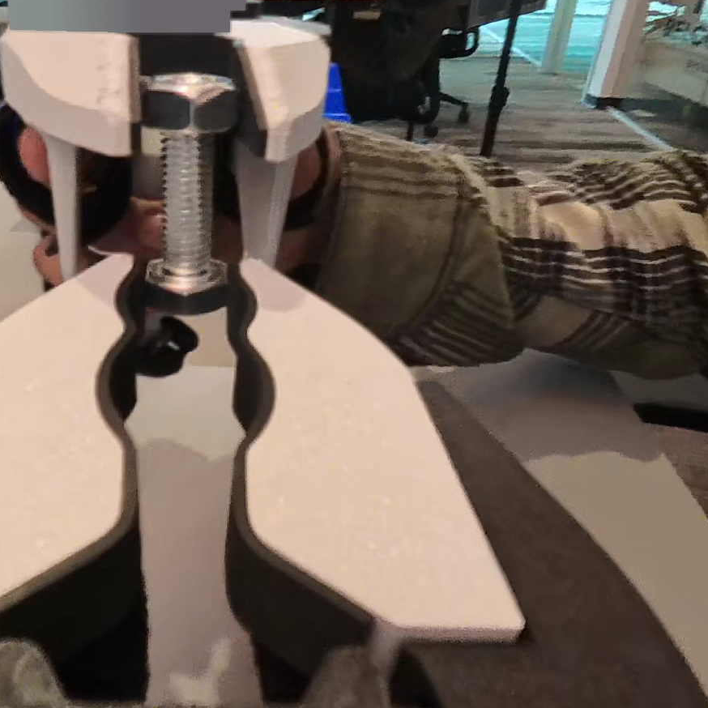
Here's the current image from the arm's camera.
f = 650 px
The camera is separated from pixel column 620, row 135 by 378.4 cm.
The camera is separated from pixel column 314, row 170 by 23.9 cm.
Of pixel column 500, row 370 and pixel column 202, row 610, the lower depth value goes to pixel column 202, row 610.
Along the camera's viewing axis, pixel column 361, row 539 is 7.5 cm out.
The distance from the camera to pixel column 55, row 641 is 6.5 cm.
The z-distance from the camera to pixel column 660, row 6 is 395.0 cm.
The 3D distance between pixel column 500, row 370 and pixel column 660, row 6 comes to 429.5 cm.
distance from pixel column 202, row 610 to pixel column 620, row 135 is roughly 399.4 cm
